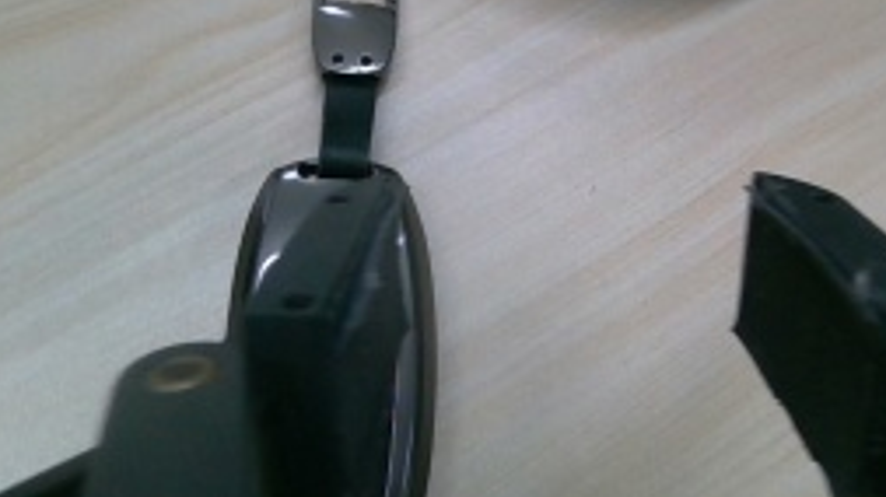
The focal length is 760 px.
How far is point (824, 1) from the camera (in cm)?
22.7
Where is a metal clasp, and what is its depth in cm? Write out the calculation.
Location: (355, 26)
Endpoints: (316, 7), (397, 7)
Span in the image = 397 - 316 = 81 px
Actual span ~ 2.0 cm
Depth = focal length * actual span / span in the image = 760 * 2.0 / 81 = 18.8 cm
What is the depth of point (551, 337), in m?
0.18
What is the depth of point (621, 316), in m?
0.18
